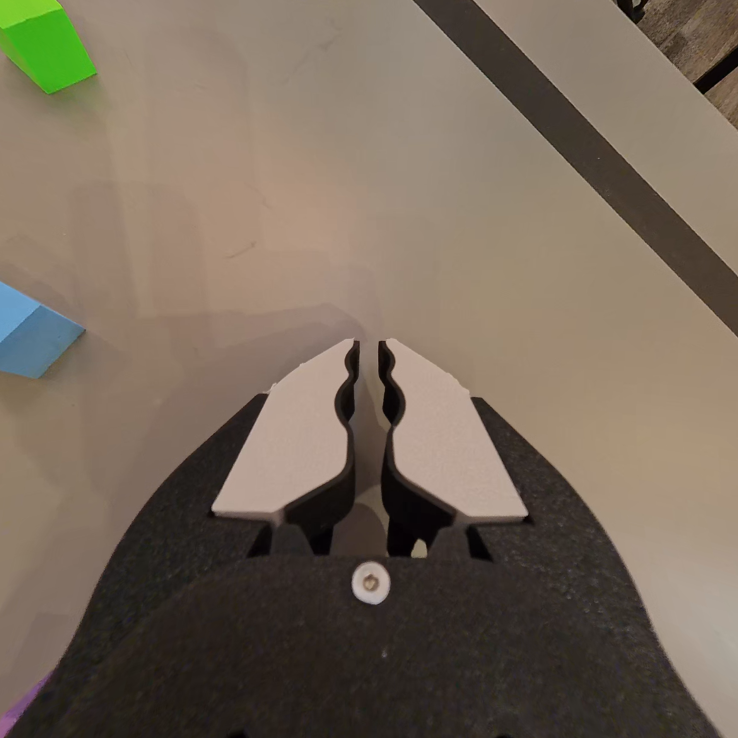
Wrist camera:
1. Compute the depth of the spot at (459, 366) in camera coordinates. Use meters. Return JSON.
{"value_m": 0.166}
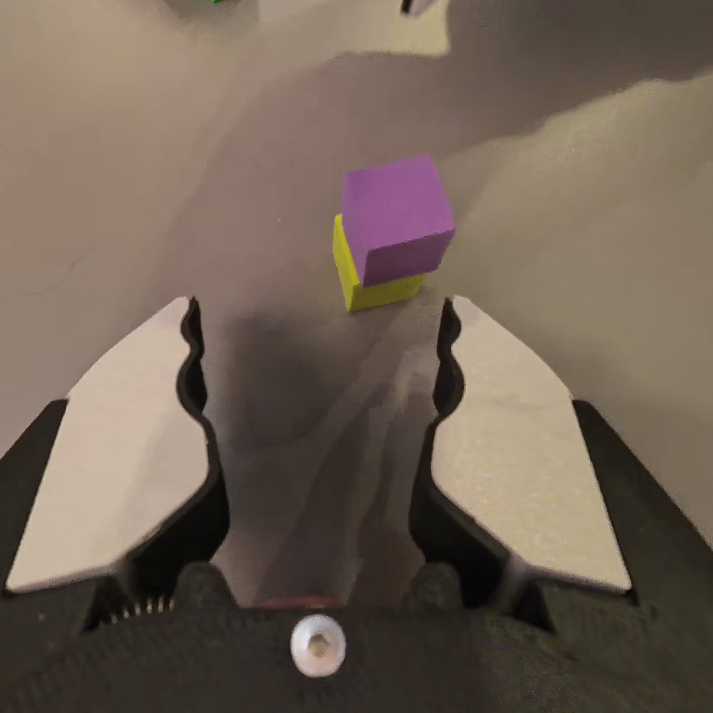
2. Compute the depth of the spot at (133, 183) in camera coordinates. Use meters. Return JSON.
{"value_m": 0.168}
